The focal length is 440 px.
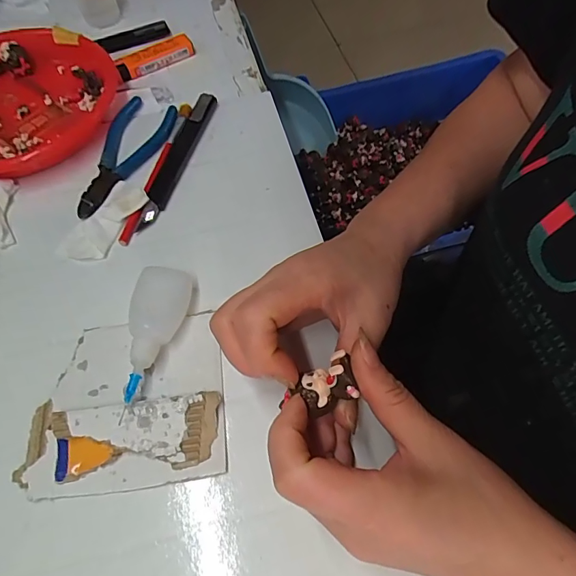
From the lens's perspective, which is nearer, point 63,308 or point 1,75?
point 63,308

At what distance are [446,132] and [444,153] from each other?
30mm

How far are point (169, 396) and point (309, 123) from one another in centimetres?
68.3

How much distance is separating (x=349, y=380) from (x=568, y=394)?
10.7 centimetres

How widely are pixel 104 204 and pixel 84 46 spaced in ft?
0.576

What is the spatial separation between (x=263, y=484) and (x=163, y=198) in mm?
219

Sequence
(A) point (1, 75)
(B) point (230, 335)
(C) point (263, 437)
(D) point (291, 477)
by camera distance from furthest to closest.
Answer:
(A) point (1, 75)
(C) point (263, 437)
(B) point (230, 335)
(D) point (291, 477)

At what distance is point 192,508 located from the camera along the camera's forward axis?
0.238 meters

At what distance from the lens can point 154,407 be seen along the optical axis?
257 mm

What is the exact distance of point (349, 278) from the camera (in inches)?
9.33

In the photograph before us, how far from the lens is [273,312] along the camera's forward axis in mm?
210

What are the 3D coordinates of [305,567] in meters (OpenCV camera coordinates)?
(0.009, 0.149, 0.224)

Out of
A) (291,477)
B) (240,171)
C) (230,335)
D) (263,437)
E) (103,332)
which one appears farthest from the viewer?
(240,171)

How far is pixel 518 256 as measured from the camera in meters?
0.224

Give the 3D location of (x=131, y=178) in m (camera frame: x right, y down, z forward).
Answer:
(-0.124, -0.084, 0.350)

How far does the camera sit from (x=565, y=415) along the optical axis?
0.220m

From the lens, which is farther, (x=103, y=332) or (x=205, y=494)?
(x=103, y=332)

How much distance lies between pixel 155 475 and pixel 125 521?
0.093ft

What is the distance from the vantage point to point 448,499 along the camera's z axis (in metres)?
0.183

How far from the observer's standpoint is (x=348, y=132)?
89.8 centimetres

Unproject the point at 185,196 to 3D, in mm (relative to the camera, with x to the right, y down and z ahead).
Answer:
(-80, -69, 343)

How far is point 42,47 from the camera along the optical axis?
41.9 cm
